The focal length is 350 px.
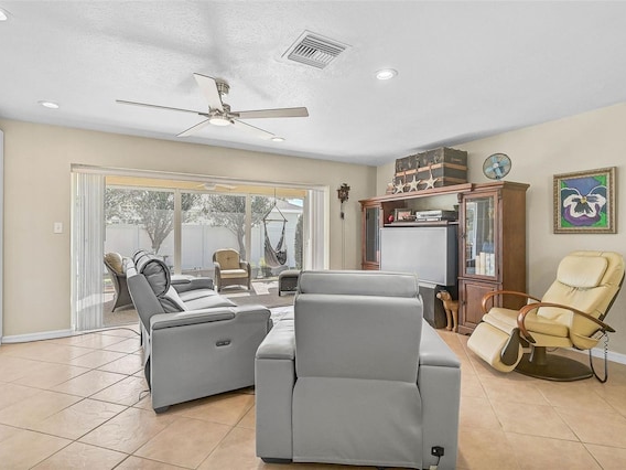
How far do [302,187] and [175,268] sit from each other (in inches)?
87.2

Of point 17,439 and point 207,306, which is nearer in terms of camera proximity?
point 17,439

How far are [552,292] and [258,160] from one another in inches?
152

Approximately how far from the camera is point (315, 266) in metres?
5.55

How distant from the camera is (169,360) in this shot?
87.0 inches

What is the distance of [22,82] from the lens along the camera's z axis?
107 inches

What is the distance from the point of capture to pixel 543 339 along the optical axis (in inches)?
107

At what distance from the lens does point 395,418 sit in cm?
160

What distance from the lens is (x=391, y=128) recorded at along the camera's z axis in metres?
3.83

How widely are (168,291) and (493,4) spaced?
8.66 ft

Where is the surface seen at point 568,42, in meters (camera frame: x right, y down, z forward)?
(1.54, -1.16, 2.08)

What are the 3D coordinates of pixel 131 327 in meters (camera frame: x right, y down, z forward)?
(-2.25, 1.14, 4.29)

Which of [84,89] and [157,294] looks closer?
[157,294]

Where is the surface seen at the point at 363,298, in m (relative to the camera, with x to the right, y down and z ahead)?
(0.23, 0.29, 1.56)

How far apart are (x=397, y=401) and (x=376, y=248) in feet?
12.9

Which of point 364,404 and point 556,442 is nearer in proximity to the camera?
point 364,404

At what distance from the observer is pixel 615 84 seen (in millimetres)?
2674

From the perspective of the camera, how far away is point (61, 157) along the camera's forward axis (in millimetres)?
3841

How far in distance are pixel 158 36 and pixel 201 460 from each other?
2363 millimetres

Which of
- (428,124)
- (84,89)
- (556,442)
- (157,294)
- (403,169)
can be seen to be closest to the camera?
(556,442)

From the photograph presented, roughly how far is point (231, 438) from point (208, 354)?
0.57 meters

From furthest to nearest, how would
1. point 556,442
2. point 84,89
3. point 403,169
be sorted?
point 403,169 > point 84,89 > point 556,442

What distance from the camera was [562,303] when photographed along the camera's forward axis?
120 inches
